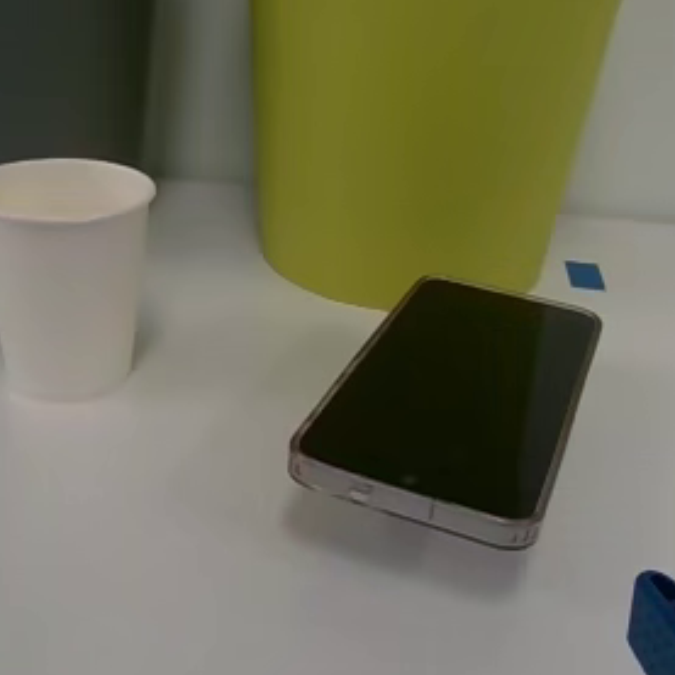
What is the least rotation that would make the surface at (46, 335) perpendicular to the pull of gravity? ~80°.
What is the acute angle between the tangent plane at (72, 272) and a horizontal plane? ~81°.
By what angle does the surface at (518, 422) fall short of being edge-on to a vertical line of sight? ~89°.
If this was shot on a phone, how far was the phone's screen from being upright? ~27°.
